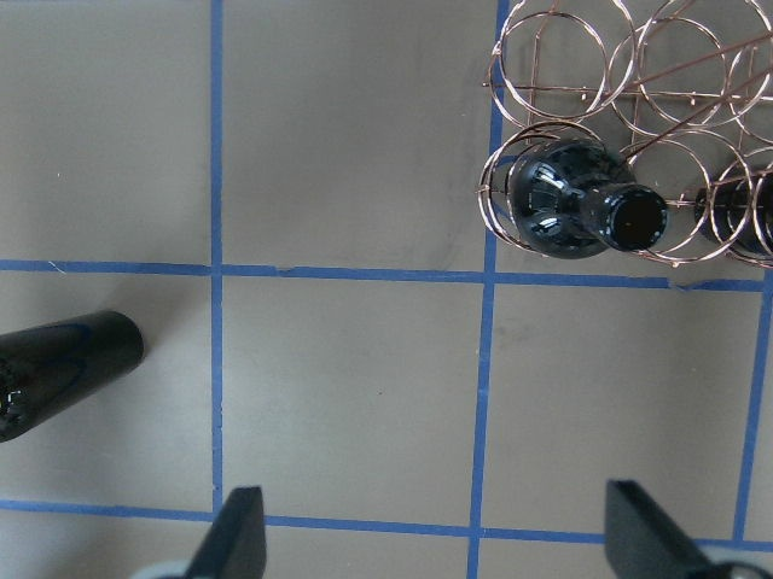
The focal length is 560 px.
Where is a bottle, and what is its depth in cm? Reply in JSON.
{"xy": [577, 204], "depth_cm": 28.2}
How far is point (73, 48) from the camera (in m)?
0.485
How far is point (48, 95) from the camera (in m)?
0.492
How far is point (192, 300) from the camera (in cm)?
50.8
